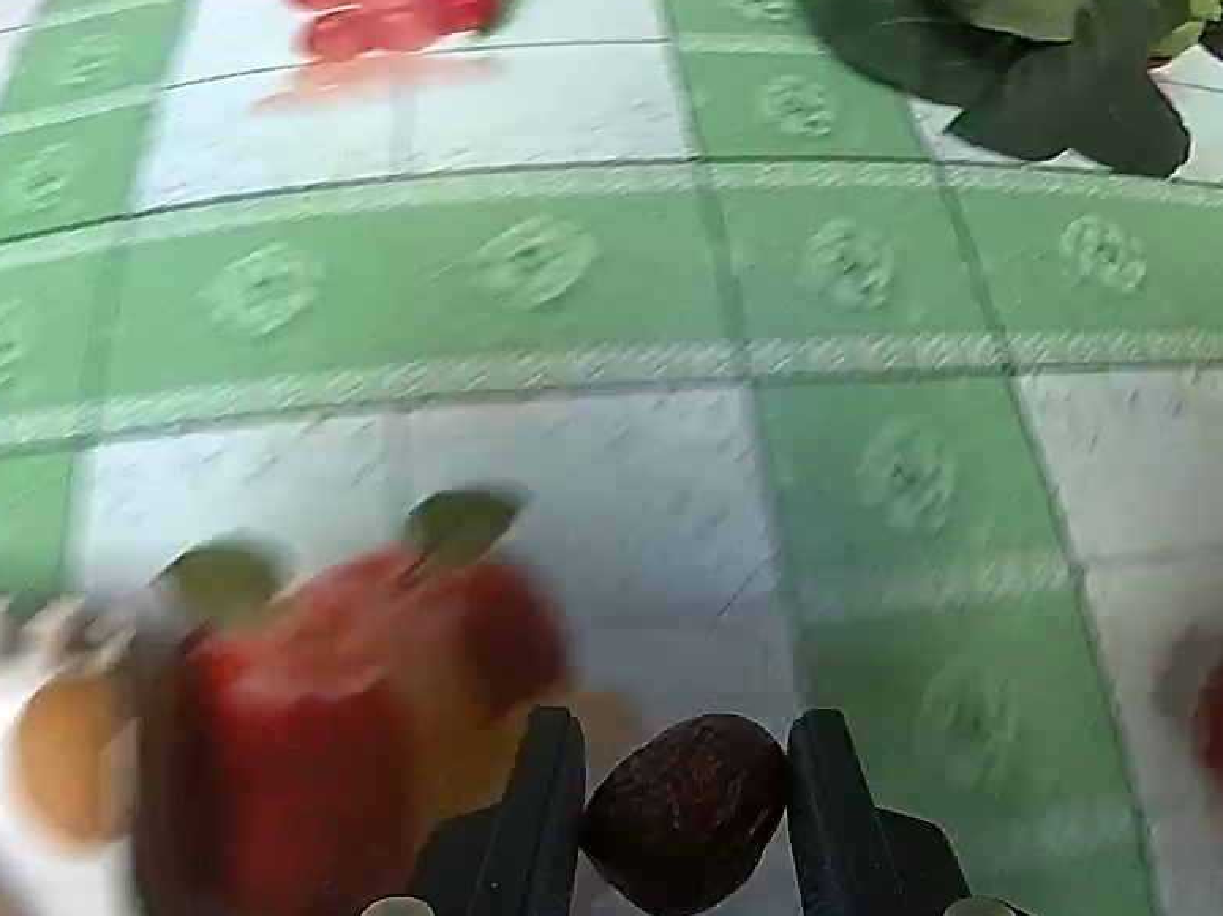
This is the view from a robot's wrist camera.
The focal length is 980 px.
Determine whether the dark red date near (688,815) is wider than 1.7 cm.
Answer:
yes
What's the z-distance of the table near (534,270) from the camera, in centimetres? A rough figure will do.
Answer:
20 cm
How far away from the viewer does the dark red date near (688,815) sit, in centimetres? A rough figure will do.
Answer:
11 cm
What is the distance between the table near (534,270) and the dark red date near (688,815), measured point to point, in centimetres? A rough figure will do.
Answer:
12 cm
